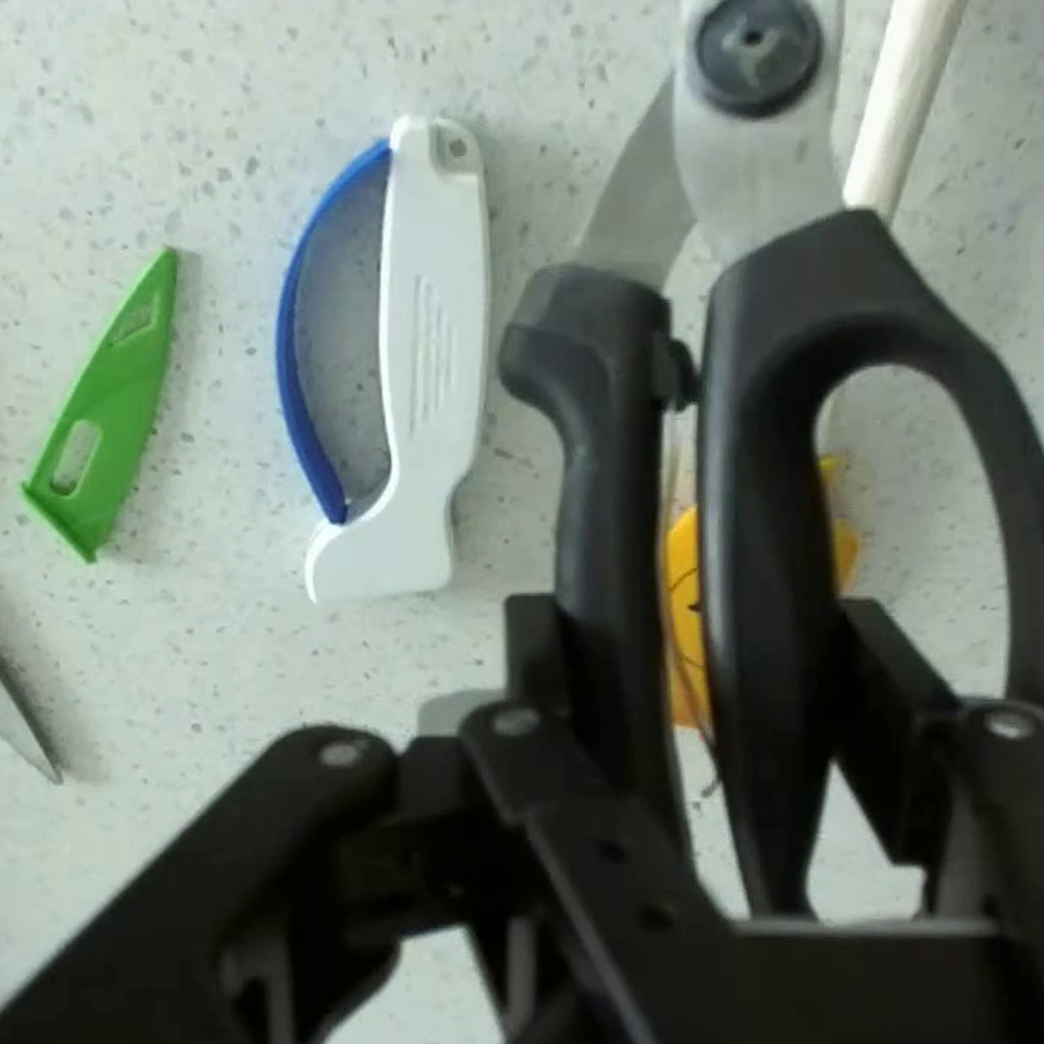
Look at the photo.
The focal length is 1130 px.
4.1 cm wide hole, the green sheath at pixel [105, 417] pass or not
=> Yes
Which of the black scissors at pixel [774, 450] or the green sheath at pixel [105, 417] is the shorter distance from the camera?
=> The black scissors
